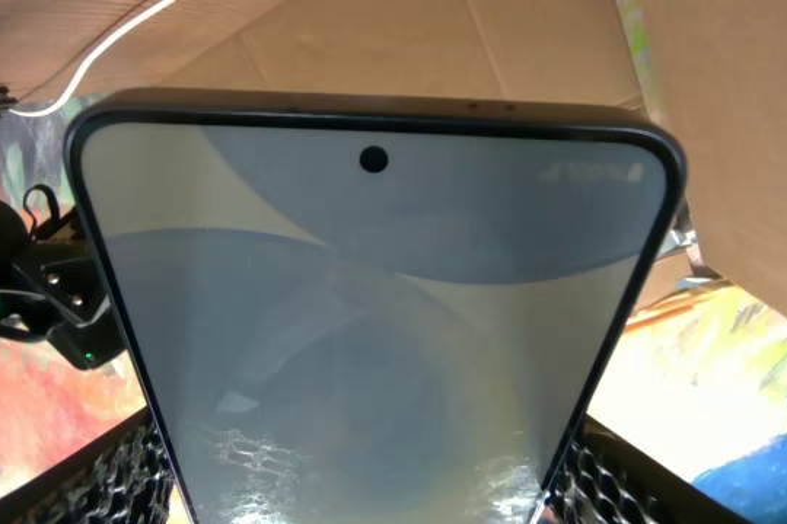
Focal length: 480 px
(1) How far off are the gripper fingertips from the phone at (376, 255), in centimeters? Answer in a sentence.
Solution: The phone at (376, 255) sits 4.6 centimeters from the gripper's fingertips.
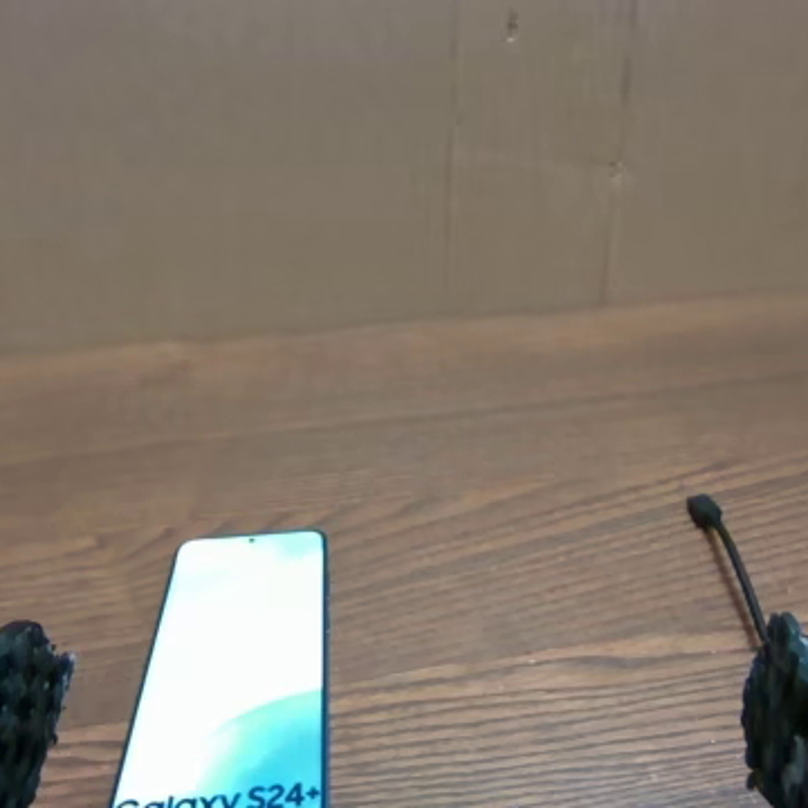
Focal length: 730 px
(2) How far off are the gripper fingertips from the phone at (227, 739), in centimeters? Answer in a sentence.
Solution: The phone at (227, 739) sits 20.8 centimeters from the gripper's fingertips.
